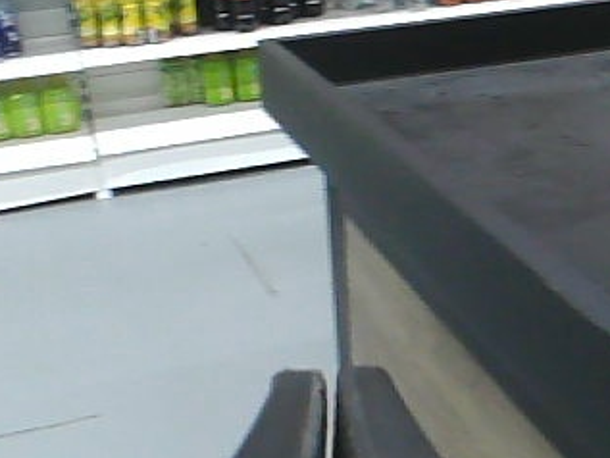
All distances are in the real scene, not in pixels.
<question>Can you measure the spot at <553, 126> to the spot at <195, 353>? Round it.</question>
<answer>1.1 m</answer>
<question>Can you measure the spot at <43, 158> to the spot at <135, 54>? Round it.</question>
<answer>0.4 m</answer>
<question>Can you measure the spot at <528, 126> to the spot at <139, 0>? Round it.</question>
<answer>2.0 m</answer>
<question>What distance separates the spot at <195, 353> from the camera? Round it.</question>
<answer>2.0 m</answer>
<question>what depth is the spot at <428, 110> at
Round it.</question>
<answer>1.2 m</answer>
